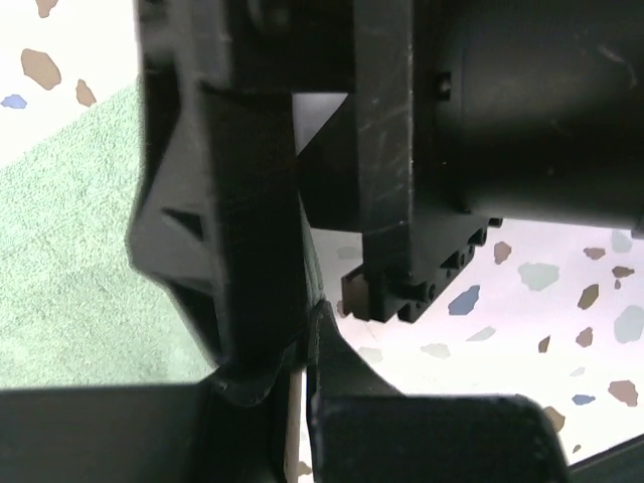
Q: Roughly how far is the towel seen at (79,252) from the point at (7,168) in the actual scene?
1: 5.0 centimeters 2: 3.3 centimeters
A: 1
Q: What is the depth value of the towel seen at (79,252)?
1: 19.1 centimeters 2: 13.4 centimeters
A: 1
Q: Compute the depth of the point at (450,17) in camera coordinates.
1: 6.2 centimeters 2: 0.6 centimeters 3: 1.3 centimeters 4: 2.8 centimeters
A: 1
